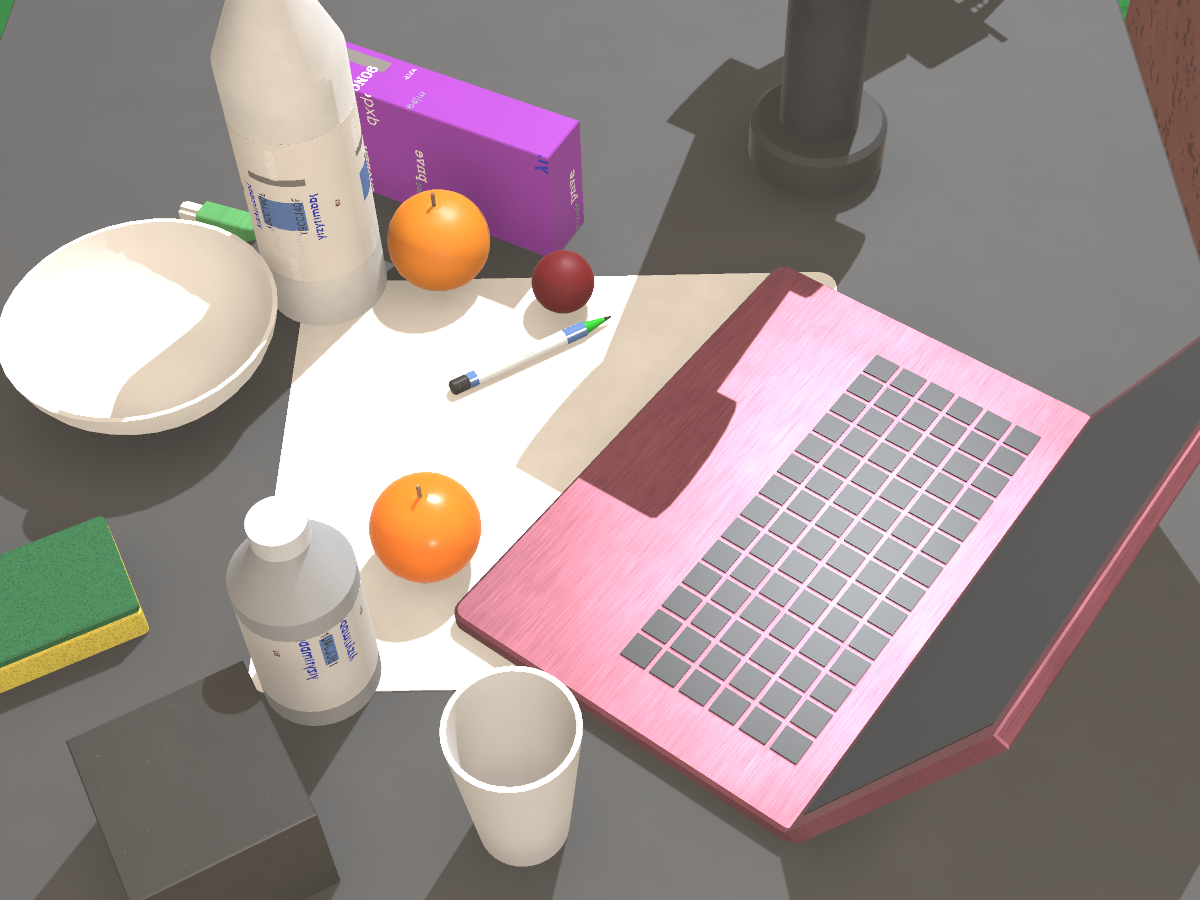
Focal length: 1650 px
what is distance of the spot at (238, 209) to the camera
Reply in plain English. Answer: The depth of the spot at (238, 209) is 110.1 cm.
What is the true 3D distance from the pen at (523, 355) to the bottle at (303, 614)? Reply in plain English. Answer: Between the pen at (523, 355) and the bottle at (303, 614), the distance is 28.0 cm.
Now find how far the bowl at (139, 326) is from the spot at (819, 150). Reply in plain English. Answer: The estimated distance from the bowl at (139, 326) to the spot at (819, 150) is 45.6 cm.
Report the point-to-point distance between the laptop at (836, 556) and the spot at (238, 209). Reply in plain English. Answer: Taking depth into account, the laptop at (836, 556) and the spot at (238, 209) are 47.1 cm apart.
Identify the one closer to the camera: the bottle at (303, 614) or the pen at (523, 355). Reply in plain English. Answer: Between the bottle at (303, 614) and the pen at (523, 355), the one closer to the camera is the bottle.
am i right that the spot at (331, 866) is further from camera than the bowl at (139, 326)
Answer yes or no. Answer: no
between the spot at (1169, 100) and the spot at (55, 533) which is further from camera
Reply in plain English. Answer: In terms of distance to the camera, between the spot at (1169, 100) and the spot at (55, 533) the larger belongs to the spot at (1169, 100).
